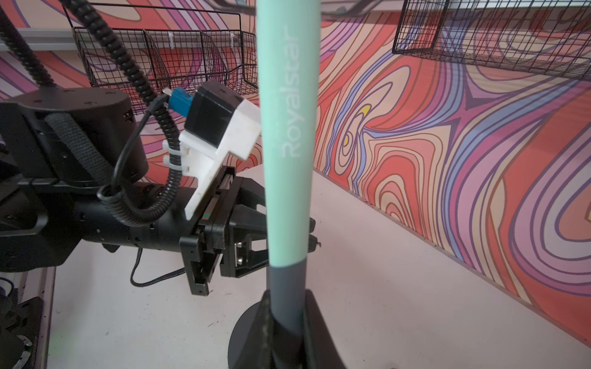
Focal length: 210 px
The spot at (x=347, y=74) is 0.302m above the work surface.
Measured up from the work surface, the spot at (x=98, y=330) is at 0.000m.
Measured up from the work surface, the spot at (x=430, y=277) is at 0.000m.
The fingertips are 0.300m off the work surface.
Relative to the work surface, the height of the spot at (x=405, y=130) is 0.214m.
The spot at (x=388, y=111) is 0.242m above the work surface.
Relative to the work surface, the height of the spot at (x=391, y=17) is 0.429m.
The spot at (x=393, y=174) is 0.098m above the work surface.
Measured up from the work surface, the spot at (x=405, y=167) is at 0.129m.
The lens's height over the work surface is 0.396m.
